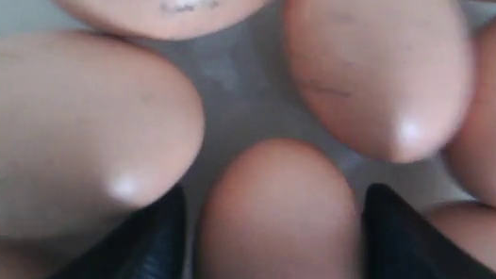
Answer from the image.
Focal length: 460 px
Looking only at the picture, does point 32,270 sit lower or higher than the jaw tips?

Lower

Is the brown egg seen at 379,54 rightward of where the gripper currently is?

Yes

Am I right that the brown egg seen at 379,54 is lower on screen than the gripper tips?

No

